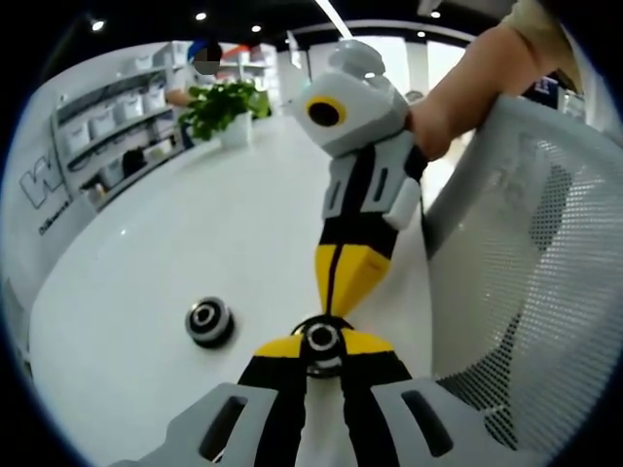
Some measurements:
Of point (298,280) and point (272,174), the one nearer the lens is point (298,280).
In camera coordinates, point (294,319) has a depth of 15.5 cm.
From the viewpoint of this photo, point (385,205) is 11.4 cm away.
